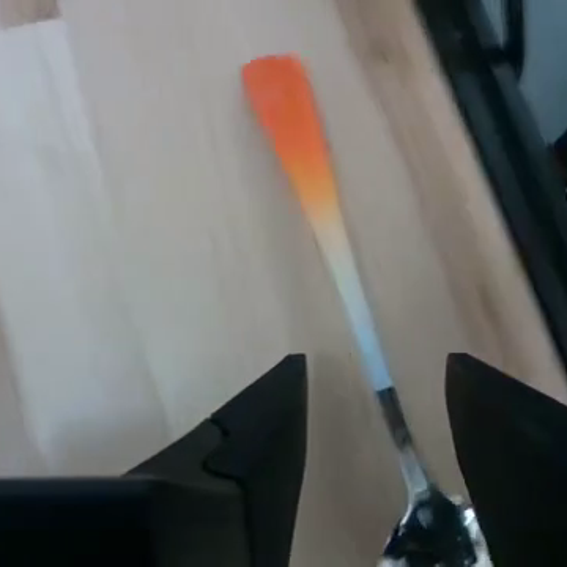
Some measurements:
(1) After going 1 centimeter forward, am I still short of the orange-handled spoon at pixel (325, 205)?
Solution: Yes
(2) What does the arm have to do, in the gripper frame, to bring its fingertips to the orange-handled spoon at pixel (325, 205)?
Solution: Go 1.2 centimeters to the left, 3.1 centimeters up and 3.4 centimeters forward.
